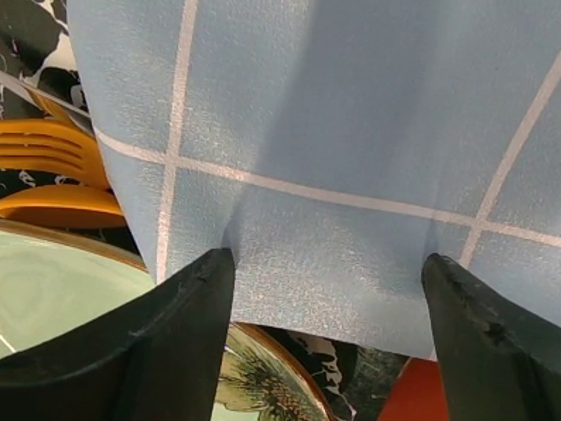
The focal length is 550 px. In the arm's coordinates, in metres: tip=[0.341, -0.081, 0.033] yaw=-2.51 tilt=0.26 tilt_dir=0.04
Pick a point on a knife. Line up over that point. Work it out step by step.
Knife: pixel (17, 86)
Going straight down, the gripper lands at: (332, 257)
Error right in the picture ≈ -0.102 m
Error up in the picture ≈ 0.029 m
Picture right, in the arm's axes = (cos(yaw), sin(yaw)) = (cos(-2.51), sin(-2.51)) = (-0.807, -0.590)
Picture up, in the arm's axes = (-sin(yaw), cos(yaw)) = (0.590, -0.807)
Move = error right × picture right + error up × picture up = -0.102 × (-0.807, -0.590) + 0.029 × (0.590, -0.807) = (0.099, 0.037) m
Target = tip + move = (0.341, -0.081) + (0.099, 0.037) = (0.440, -0.044) m
Length of the move = √(0.099² + 0.037²) = 0.106 m
Lined up before the move (within 0.02 m)? 0.106 ≥ 0.02, so no
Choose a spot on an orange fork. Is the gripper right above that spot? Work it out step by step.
Orange fork: pixel (17, 144)
Going straight down, the gripper lands at: (332, 257)
Error right in the picture ≈ -0.102 m
Error up in the picture ≈ 0.013 m
Picture right, in the arm's axes = (cos(yaw), sin(yaw)) = (cos(-2.51), sin(-2.51)) = (-0.807, -0.590)
Picture up, in the arm's axes = (-sin(yaw), cos(yaw)) = (0.590, -0.807)
Move = error right × picture right + error up × picture up = -0.102 × (-0.807, -0.590) + 0.013 × (0.590, -0.807) = (0.090, 0.050) m
Target = tip + move = (0.341, -0.081) + (0.090, 0.050) = (0.431, -0.031) m
Length of the move = √(0.090² + 0.050²) = 0.103 m
Lined up (within 0.02 m)? 0.103 ≥ 0.02, so no
